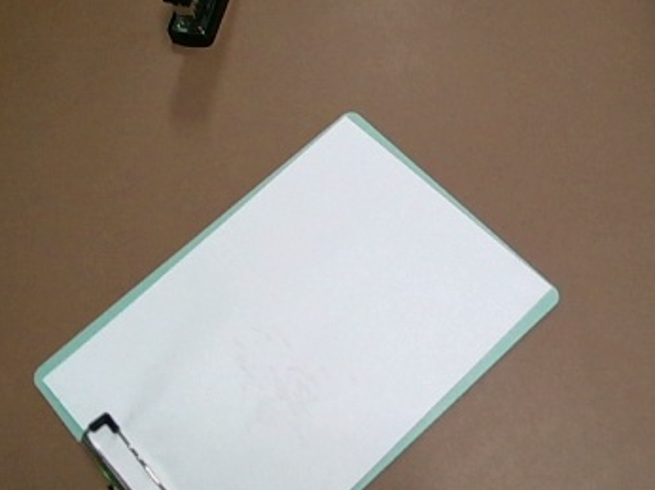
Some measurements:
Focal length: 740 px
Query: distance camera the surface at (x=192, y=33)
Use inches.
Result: 24.9 in
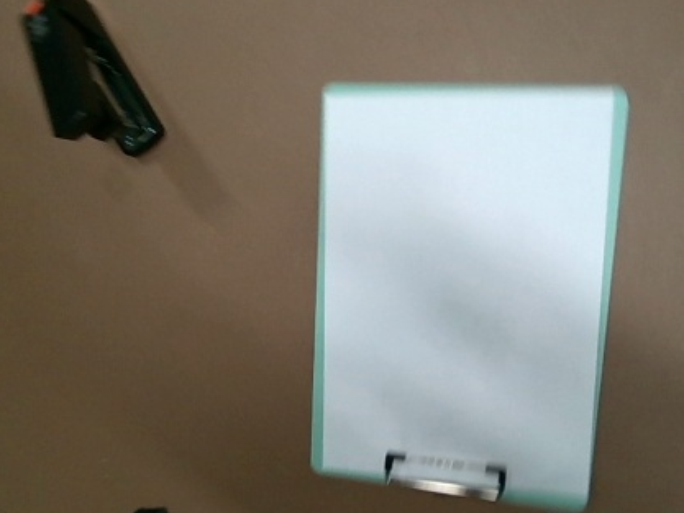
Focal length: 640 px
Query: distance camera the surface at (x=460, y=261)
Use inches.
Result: 18.6 in
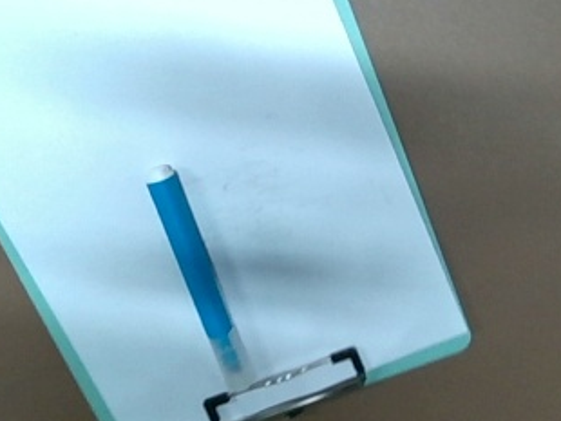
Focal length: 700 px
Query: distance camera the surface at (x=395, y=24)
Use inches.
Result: 13.8 in
